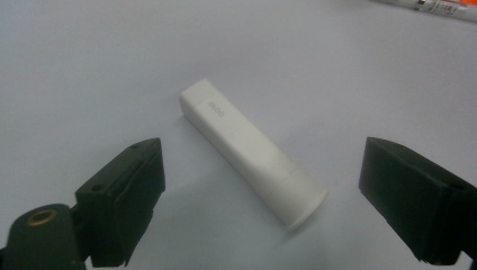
Question: If the gripper traveled in a straight line from the camera to each object, which trip would be longer, the white marker at (290, 192) or the pen at (464, 14)?
Answer: the pen

Question: A scanner reads this picture one horizontal line at a time, beginning with the bottom line. Which of the pen at (464, 14) or the white marker at (290, 192) does it reach first?
Answer: the white marker

Question: A mislabeled point sits on the white marker at (290, 192) although it was supposed to mark the pen at (464, 14). Is the mistake an offset to the right or left?
Answer: left

Question: From the camera's view, does putting your hand on the right side of the white marker at (290, 192) and pushing move the white marker at (290, 192) toward the pen at (464, 14)?
Answer: no

Question: Dragging both straight at the camera, does the white marker at (290, 192) reach it before the pen at (464, 14)?
Answer: yes

